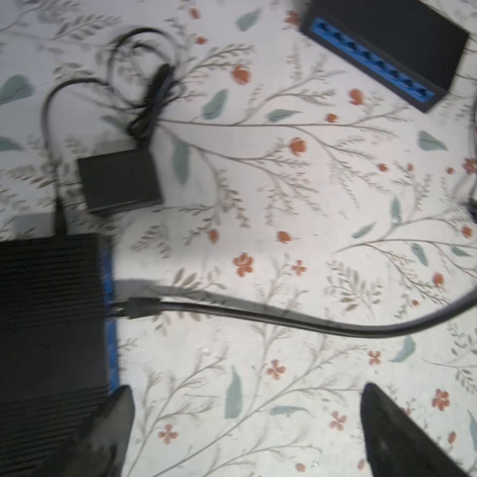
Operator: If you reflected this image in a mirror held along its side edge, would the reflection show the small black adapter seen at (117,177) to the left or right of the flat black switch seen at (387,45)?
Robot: right
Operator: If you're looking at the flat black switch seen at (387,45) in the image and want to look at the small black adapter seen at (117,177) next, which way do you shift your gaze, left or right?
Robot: left
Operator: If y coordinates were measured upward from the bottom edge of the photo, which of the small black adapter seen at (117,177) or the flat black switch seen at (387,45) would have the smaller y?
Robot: the small black adapter
